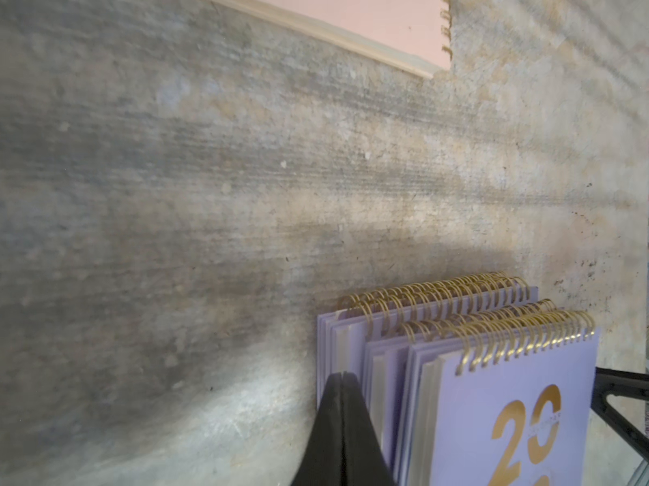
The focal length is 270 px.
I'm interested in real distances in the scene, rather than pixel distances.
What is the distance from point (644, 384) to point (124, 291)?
284 mm

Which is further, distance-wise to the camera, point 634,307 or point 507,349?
point 634,307

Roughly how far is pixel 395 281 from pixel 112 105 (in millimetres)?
138

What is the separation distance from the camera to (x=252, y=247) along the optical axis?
0.115 meters

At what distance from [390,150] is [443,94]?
0.057 m

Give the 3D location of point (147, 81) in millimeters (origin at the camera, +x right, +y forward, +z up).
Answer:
(-60, 97, 52)

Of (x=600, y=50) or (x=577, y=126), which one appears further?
(x=600, y=50)

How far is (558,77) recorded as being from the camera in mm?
232

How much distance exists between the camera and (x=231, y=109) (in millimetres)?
109

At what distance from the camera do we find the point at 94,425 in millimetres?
94

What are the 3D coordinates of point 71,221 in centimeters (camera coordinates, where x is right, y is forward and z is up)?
(-7.8, 9.0, 0.6)

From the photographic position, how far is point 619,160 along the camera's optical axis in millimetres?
313

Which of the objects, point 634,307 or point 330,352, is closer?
point 330,352

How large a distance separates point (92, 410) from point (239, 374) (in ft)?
0.148

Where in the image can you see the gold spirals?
[463, 320]

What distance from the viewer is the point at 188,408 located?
107 mm

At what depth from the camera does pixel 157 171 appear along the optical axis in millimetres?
99

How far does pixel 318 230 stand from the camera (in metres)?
0.128
